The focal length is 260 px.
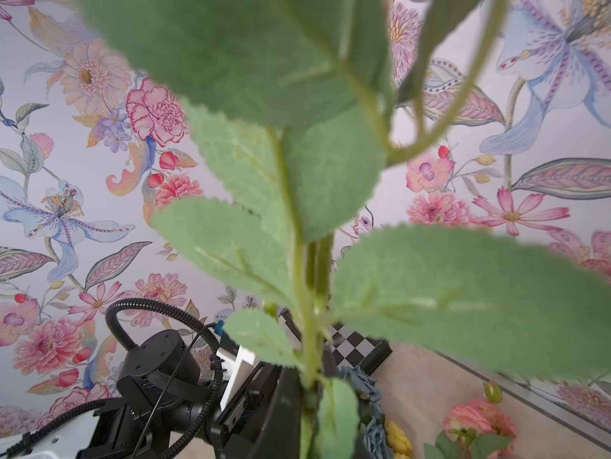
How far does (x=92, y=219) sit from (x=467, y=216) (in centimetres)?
79.0

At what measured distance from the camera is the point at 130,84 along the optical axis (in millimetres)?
597

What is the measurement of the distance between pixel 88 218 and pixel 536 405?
3.279ft

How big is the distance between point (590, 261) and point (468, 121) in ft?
0.77

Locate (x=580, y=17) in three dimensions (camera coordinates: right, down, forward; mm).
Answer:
(274, -196, 248)

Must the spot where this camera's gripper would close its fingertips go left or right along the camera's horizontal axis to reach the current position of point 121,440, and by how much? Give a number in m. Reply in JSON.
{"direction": "left", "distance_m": 0.204}

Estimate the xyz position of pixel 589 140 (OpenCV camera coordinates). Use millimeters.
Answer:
(323, -94, 288)

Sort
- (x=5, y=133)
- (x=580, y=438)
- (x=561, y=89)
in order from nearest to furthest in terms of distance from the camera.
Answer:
1. (x=561, y=89)
2. (x=580, y=438)
3. (x=5, y=133)

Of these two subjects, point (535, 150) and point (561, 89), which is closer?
point (561, 89)

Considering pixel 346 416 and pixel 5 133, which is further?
pixel 5 133

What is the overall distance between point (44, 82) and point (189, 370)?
62.6 cm

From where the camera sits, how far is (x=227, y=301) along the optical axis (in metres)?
0.83

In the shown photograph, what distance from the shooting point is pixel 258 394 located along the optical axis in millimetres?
293

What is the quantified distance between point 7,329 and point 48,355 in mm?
95

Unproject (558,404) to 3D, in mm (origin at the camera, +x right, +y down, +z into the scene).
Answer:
(470, 302, 489)

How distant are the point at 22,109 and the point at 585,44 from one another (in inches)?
34.86

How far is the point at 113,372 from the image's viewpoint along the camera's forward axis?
678mm

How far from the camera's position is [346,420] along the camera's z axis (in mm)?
64

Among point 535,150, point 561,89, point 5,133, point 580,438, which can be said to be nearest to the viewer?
point 561,89

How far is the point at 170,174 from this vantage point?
67.9 centimetres

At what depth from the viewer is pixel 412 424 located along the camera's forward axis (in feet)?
1.73

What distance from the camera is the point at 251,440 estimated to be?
270mm

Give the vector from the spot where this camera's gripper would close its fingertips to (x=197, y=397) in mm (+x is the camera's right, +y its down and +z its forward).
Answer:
(-121, 126, 194)

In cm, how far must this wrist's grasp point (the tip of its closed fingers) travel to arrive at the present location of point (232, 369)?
22.5

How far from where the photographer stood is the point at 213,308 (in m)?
0.81

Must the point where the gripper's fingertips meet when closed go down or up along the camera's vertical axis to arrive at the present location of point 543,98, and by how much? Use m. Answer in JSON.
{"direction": "up", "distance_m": 0.191}

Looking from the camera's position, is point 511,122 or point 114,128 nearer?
point 511,122
